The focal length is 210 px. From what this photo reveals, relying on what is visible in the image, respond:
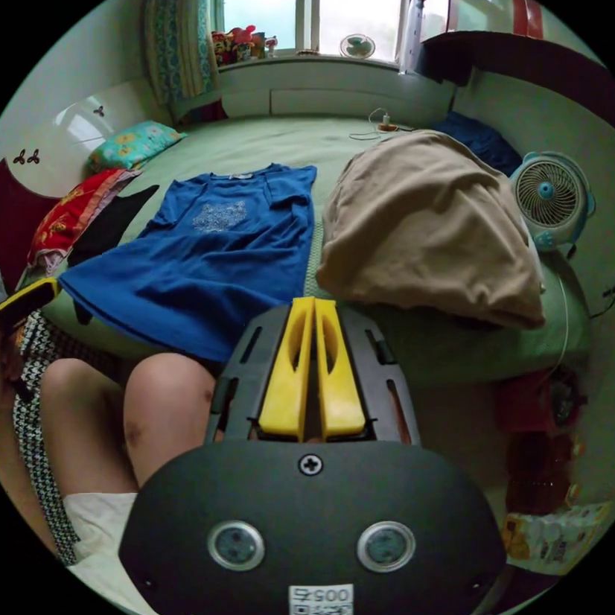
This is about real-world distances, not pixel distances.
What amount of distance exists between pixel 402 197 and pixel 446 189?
64 millimetres

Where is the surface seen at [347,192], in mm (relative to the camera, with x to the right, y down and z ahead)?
(52, -154, 250)

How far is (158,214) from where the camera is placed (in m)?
0.482

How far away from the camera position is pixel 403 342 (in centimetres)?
32.8

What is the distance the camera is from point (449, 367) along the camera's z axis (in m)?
0.319

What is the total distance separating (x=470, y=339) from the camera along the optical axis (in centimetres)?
30.9

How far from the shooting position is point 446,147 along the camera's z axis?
10.48 inches

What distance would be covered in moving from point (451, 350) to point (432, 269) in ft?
0.693

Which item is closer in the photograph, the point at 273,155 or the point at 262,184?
the point at 262,184

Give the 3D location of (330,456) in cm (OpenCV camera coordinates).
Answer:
(0.6, 3.9, 4.7)

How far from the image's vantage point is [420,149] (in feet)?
0.832

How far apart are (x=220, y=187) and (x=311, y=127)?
91.0 cm

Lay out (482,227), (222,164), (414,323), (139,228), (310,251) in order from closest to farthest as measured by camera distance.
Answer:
(482,227) → (414,323) → (310,251) → (139,228) → (222,164)

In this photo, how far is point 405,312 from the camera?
33.0cm

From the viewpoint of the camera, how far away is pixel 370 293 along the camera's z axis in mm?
215

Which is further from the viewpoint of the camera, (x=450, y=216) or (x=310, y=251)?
(x=310, y=251)

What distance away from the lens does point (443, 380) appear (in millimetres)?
327

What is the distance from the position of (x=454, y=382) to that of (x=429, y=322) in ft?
0.452

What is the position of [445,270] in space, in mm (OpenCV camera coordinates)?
(149, -40, 192)

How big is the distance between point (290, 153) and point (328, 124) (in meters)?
0.707

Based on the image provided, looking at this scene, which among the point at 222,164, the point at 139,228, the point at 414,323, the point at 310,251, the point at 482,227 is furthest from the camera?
the point at 222,164

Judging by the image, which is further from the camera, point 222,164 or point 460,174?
point 222,164

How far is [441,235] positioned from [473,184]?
0.130m
